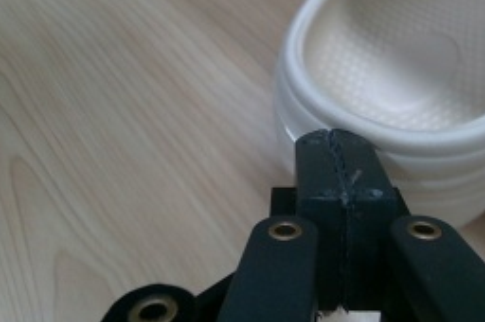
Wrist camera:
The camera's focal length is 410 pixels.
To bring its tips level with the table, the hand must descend 48 mm.
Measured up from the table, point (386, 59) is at 25 mm.
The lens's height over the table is 146 mm.
